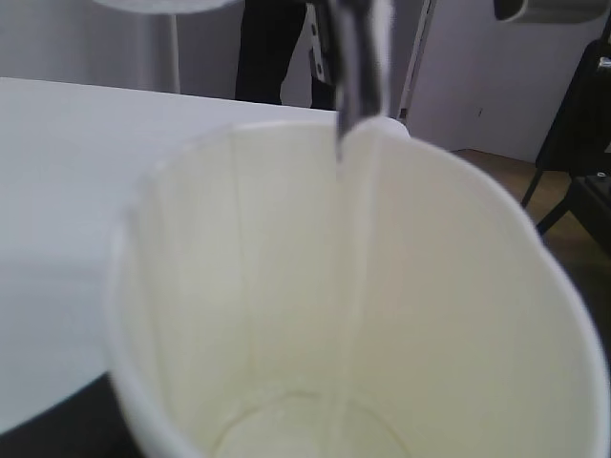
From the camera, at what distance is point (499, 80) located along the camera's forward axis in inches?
80.35

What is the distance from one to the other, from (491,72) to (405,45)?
0.398 m

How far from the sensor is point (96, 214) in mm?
336

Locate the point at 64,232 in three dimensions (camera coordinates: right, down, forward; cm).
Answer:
(-16.0, 1.3, 31.5)

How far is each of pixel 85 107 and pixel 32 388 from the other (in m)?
0.343

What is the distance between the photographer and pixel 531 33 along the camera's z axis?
1912 mm

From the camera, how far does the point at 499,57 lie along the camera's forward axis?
198.9 centimetres

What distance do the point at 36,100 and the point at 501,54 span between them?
1.936m

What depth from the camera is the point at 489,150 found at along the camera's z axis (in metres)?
2.210

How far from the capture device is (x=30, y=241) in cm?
30.3

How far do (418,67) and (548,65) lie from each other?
0.522 m

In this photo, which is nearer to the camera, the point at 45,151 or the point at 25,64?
the point at 45,151

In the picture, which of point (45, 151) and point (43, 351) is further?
point (45, 151)

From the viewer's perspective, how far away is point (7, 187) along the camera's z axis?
351mm

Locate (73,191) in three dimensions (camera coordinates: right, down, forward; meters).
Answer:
(-0.175, -0.017, 0.357)

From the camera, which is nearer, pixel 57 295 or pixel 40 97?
pixel 57 295

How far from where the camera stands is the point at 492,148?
220.5 centimetres

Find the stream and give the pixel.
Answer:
(354,286)
